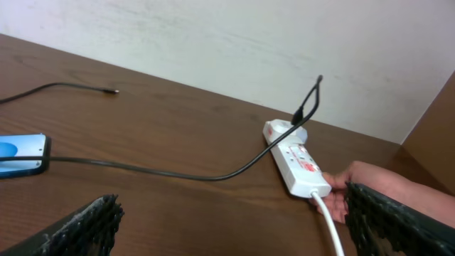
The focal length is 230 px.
If a robot correctly reported which side of the white power strip seen at (306, 181) the phone seen at (30, 145) is on, what did it report, right or left?
a. left
b. right
=> a. left
To drag the white power strip seen at (306, 181) away from the phone seen at (30, 145), should I pull it leftward in the picture?
a. no
b. yes
=> a. no
